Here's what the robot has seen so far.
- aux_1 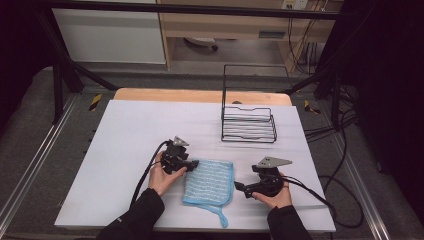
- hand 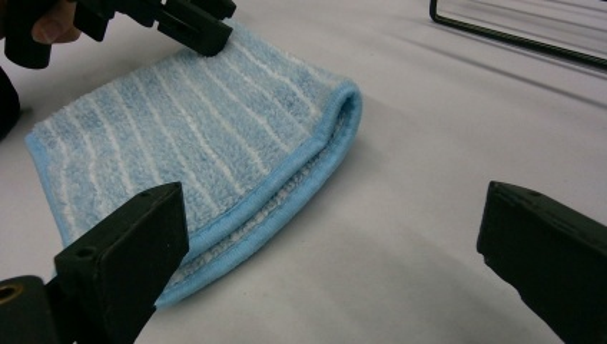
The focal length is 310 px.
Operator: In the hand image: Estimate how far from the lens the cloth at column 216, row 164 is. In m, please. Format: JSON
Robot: {"estimate_m": 0.147}
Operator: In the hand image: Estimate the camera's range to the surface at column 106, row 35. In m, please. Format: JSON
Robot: {"estimate_m": 0.300}
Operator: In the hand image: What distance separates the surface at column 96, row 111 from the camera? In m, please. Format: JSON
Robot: {"estimate_m": 0.185}
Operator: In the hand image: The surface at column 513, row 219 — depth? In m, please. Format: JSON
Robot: {"estimate_m": 0.075}
